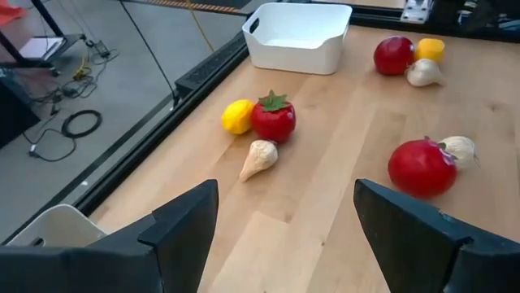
the garlic bulb seen at column 262, row 155 sideways correction = 1.0 cm left
end effector lateral offset to the red tomato seen at column 421, row 165 = 16.5 cm right
